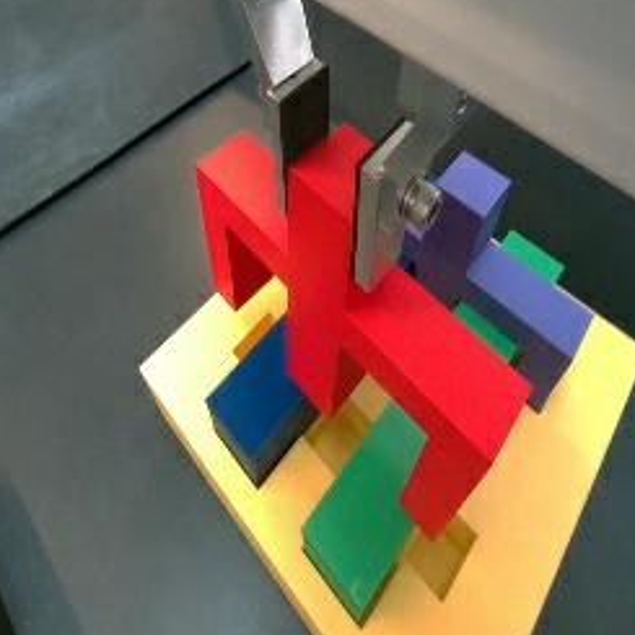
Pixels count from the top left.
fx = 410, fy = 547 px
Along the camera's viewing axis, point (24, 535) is 26 cm out.
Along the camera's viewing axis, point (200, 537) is 26 cm out.
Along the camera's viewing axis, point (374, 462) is 20 cm out.
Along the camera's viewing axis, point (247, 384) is 22 cm out.
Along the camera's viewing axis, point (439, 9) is 7 cm out.
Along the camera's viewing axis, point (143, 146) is 44 cm out.
